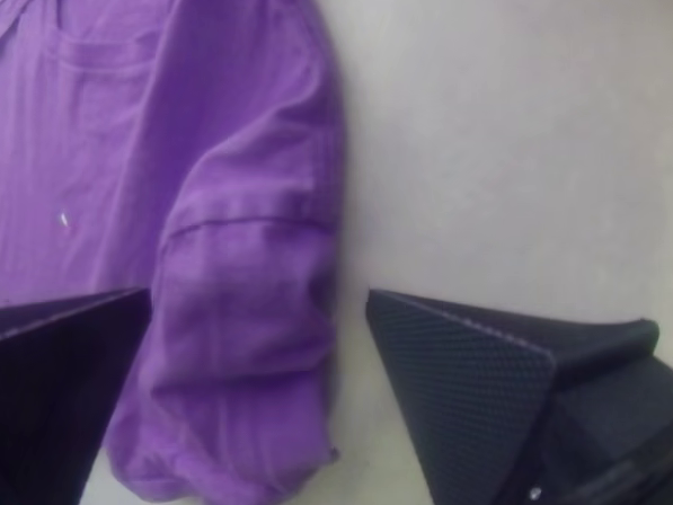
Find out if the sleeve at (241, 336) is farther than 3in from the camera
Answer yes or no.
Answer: yes
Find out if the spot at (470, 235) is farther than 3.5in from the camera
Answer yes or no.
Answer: yes
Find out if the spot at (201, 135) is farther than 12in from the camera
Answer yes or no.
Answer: no
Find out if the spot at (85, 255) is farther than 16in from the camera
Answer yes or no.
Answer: no
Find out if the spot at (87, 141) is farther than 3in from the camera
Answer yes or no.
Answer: yes
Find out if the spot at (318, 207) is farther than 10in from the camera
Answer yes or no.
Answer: no
